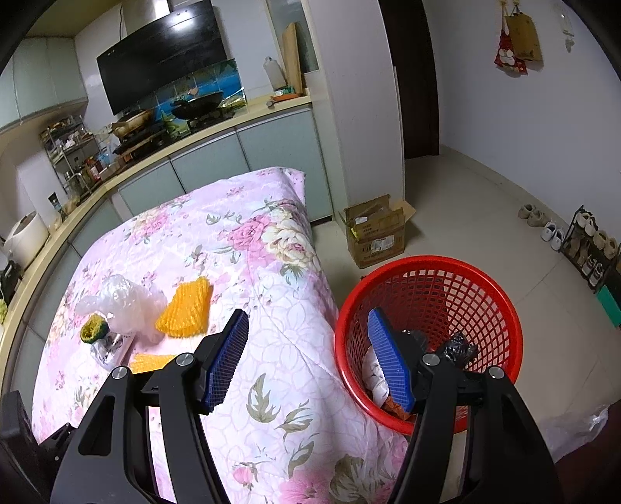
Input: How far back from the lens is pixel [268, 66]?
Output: 114.3 centimeters.
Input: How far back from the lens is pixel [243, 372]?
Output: 19.2 centimeters.
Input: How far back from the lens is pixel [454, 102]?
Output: 147.1 centimeters.
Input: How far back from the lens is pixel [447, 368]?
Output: 6.6 centimeters.
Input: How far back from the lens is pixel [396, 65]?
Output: 137.4 centimeters.
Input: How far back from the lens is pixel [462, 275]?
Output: 24.8 centimeters.
